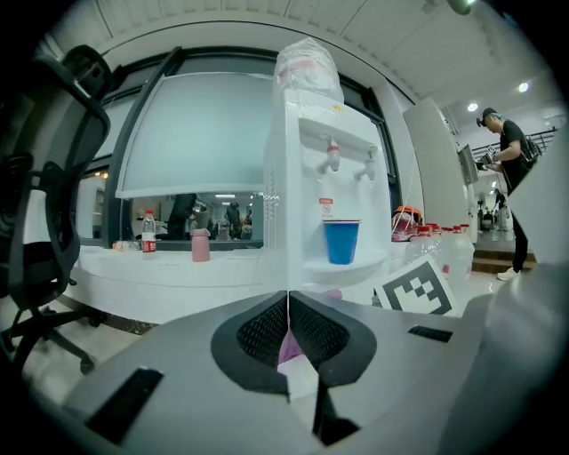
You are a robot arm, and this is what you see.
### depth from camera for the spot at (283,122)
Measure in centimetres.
23.2 cm

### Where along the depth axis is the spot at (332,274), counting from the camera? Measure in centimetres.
22.2 cm

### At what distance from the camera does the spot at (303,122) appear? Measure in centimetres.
23.2 cm

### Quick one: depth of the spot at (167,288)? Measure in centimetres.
40.9 cm

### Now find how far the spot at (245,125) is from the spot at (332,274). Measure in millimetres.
1111 mm

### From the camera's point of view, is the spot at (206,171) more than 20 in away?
yes

